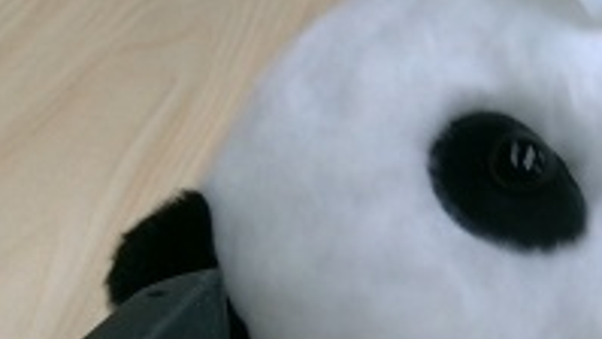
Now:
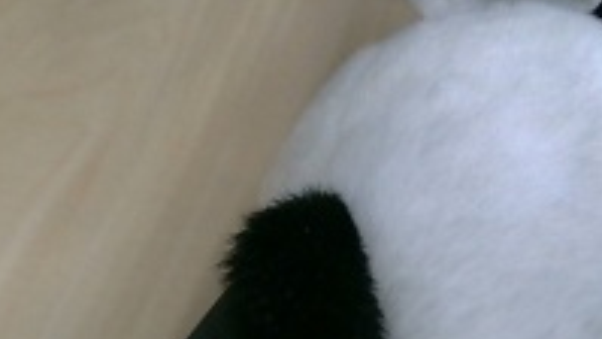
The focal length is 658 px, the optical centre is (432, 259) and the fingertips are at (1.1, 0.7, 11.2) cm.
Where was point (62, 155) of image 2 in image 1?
[154, 102]
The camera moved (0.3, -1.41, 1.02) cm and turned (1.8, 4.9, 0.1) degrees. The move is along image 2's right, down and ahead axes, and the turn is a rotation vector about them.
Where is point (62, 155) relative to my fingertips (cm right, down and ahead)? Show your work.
Match in image 1: (154, 102)
Lens distortion: small
Without the rotation = (154, 102) rotated by (-1.8, -4.9, -0.1) degrees = (87, 118)
Disparity in y = 118 - 155 = -37 px
Pixels from centre = 118 - 259 = -141 px
Depth = (focal length × move down - pixels from centre × move ahead) / disparity = (658 × (-1.41) - (-141) × 1.02) / (-37) = (-927.78 - (-143.82)) / (-37) = -783.96 / (-37) = 21.2 cm
Right of the camera ≈ -12.1 cm
Down from the camera ≈ -3.4 cm
Offset = (right, down, depth) - fingertips = (-12.1, -3.4, 21.2) - (1.1, 0.7, 11.2) = (-13.2, -4.1, 10.0) cm
Between the fingers? no
